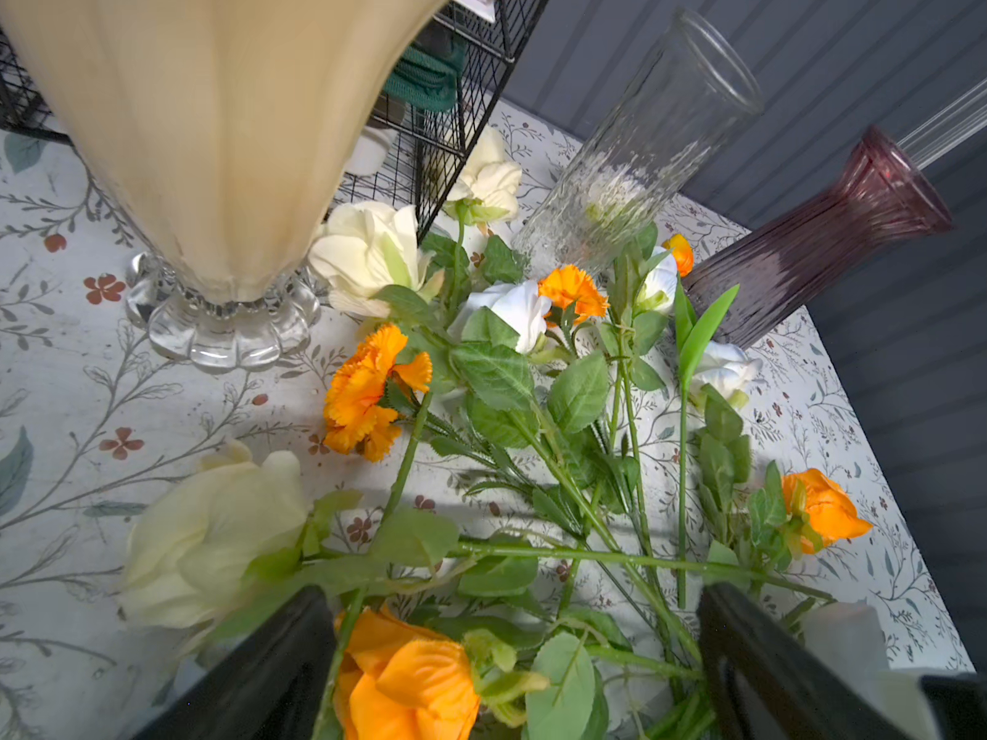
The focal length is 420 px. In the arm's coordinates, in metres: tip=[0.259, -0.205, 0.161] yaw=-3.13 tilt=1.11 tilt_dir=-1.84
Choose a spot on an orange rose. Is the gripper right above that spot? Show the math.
Orange rose: pixel (406, 679)
Where the gripper would land: (389, 625)
Error right in the image ≈ 0.005 m
Error up in the image ≈ -0.017 m
Image right, in the arm's axes = (cos(yaw), sin(yaw)) = (cos(-3.13), sin(-3.13)) = (-1.000, -0.012)
Image up, in the arm's axes = (-sin(yaw), cos(yaw)) = (0.012, -1.000)
Move = error right · image right + error up · image up = 0.005 · (-1.000, -0.012) + (-0.017) · (0.012, -1.000) = (-0.005, 0.017) m
Goal = tip + move = (0.259, -0.205) + (-0.005, 0.017) = (0.254, -0.188) m
Distance to move = √((-0.005)² + 0.017²) = 0.018 m
Lined up (within 0.02 m)? 0.018 < 0.02, so yes
